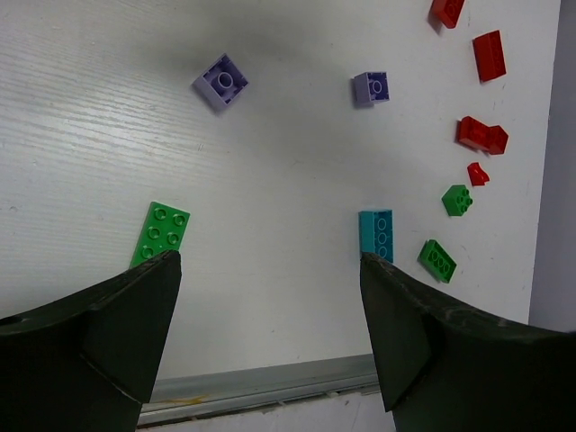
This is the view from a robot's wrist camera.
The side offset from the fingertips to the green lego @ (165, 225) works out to 9.0 centimeters left.
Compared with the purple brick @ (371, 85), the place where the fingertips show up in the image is lower.
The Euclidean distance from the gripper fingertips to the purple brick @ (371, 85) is 30.3 centimeters.
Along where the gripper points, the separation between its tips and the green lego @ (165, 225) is 9.6 centimeters.
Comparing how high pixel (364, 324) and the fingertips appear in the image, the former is lower.
